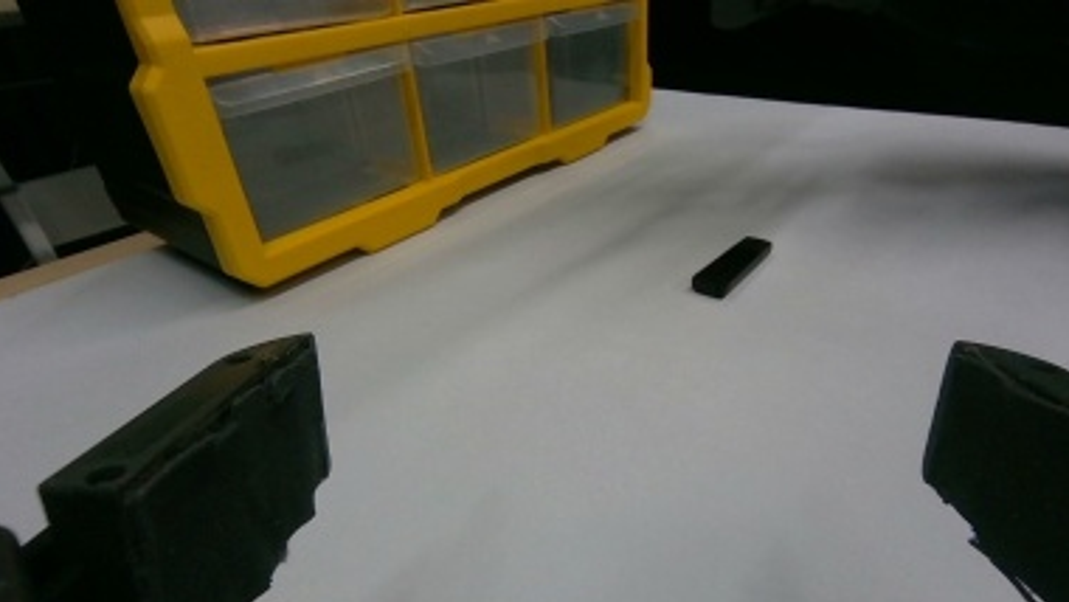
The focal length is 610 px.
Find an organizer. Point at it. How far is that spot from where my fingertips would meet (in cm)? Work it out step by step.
Where the fingertips would meet: pixel (620, 378), depth: about 11.4 cm
Organizer: pixel (296, 139), depth: about 31.8 cm
Forward = object depth - fingertip depth = 31.8 - 11.4 = 20.4 cm
Right of the fingertips: about -15.2 cm
Down from the fingertips: about -11.1 cm
Total distance = sqrt(forward^2 + right^2 + down^2) = sqrt(20.4^2 + (-15.2)^2 + (-11.1)^2) = 27.8 cm
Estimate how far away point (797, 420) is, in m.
0.22
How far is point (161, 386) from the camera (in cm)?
26.1
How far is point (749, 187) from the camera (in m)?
0.42
